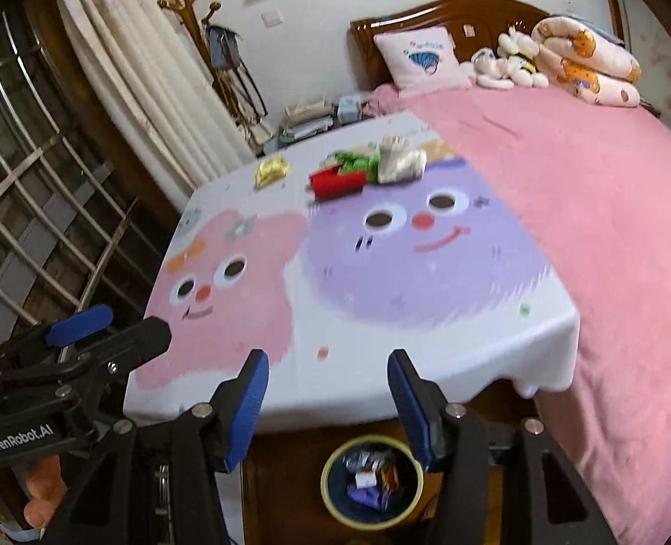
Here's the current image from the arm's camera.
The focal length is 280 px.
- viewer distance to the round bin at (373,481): 57.8 cm
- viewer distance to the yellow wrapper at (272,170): 56.6 cm
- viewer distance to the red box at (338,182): 45.4 cm
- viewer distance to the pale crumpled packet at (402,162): 43.1 cm
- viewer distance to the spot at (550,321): 23.9 cm
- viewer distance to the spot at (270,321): 35.8 cm
